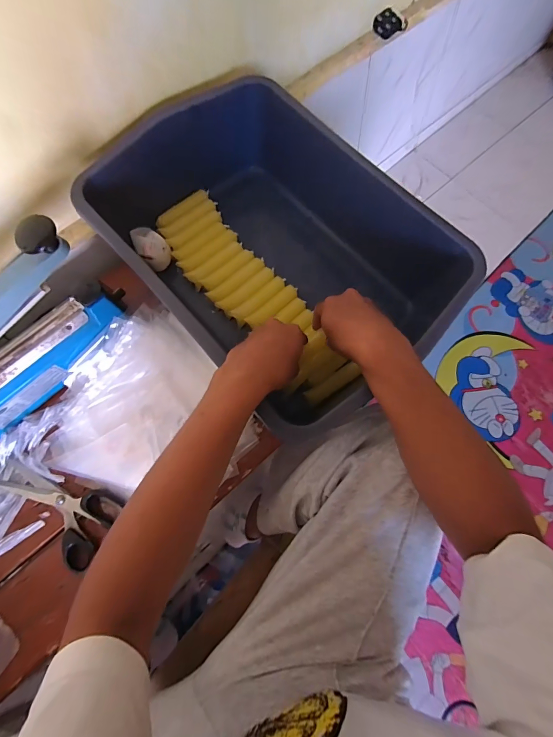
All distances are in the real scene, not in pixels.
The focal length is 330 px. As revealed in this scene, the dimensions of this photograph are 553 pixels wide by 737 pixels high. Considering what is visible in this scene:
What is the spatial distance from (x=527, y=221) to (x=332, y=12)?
0.790 meters

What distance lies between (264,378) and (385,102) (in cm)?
91.1

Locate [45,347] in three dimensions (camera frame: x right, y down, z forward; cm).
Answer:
(-32.3, -2.9, 45.9)

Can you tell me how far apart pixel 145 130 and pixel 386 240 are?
402mm

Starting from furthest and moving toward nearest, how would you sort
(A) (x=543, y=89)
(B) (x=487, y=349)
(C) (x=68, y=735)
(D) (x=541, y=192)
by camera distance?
(A) (x=543, y=89) > (D) (x=541, y=192) > (B) (x=487, y=349) > (C) (x=68, y=735)

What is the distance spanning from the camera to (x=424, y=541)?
397 mm

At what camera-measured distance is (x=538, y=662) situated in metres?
0.222

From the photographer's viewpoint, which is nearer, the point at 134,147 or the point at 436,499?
the point at 436,499

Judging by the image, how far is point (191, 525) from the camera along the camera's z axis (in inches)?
11.95

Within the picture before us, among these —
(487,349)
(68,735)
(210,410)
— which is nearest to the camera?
(68,735)

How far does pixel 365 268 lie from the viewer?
0.568m

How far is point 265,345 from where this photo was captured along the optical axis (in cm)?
35.1

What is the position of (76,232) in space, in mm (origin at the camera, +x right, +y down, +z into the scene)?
(-336, -229, 550)

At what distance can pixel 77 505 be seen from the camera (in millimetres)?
466

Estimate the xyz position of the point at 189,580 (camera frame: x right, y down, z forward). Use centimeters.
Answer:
(-18.4, 44.8, 69.3)

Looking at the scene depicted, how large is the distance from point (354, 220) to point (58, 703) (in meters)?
0.619

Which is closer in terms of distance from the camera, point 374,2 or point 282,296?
point 282,296

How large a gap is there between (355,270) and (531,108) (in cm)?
120.1

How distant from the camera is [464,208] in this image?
0.991 meters

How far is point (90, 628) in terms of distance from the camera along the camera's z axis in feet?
0.870

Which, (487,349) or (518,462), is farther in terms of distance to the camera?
(487,349)

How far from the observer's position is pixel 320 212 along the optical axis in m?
0.581

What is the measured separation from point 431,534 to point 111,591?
34.9cm
